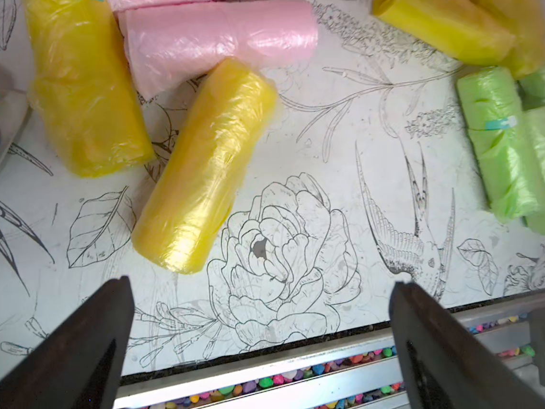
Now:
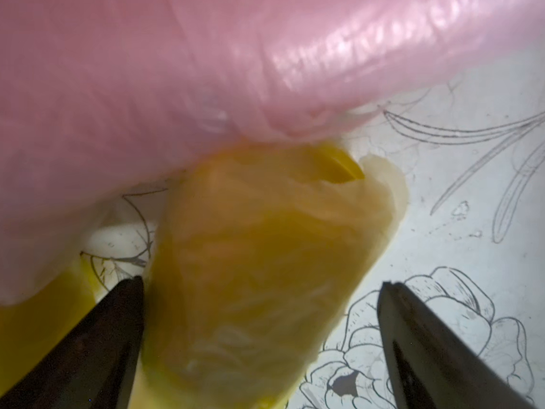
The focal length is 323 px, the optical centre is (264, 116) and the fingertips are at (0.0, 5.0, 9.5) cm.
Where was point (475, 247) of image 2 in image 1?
[316, 163]
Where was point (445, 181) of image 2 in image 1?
[300, 127]
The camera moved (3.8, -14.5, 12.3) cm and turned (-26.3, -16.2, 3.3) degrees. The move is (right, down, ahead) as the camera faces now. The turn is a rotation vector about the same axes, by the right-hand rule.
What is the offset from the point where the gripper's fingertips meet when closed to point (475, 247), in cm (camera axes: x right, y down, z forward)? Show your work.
Same point in image 1: (316, 163)
Lens distortion: small
With the camera's turn undone = (316, 163) rotated by (26.3, 16.2, -3.3) degrees = (422, 0)
Parallax in y = 0 - 247 = -247 px
Pixels from centre = 0 - 116 = -116 px
Depth = (focal length * move down - pixels from centre * move ahead) / parallax = (323 * (-14.5) - (-116) * 12.3) / (-247) = (-4683.5 - (-1426.8)) / (-247) = -3256.7 / (-247) = 13.2 cm
Right of the camera ≈ 8.6 cm
Down from the camera ≈ 5.0 cm
Offset = (right, down, depth) - fingertips = (8.6, 5.0, 13.2) - (0.0, 5.0, 9.5) = (8.6, 0.0, 3.7) cm
Is that point where the fingertips would close? no
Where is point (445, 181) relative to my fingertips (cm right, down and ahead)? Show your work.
Same point in image 1: (300, 127)
Lens distortion: small
With the camera's turn undone = (300, 127) rotated by (26.3, 16.2, -3.3) degrees = (405, -43)
Parallax in y = -43 - 181 = -224 px
Pixels from centre = -43 - 116 = -159 px
Depth = (focal length * move down - pixels from centre * move ahead) / parallax = (323 * (-14.5) - (-159) * 12.3) / (-224) = (-4683.5 - (-1955.7)) / (-224) = -2727.8 / (-224) = 12.2 cm
Right of the camera = (x - centre x) * depth / focal length = (445 - 264) * 12.2 / 323 = 6.8 cm
Down from the camera = (y - centre y) * depth / focal length = (181 - 116) * 12.2 / 323 = 2.5 cm
Offset = (right, down, depth) - fingertips = (6.8, 2.5, 12.2) - (0.0, 5.0, 9.5) = (6.8, -2.5, 2.7) cm
Is that point where the fingertips would close? no
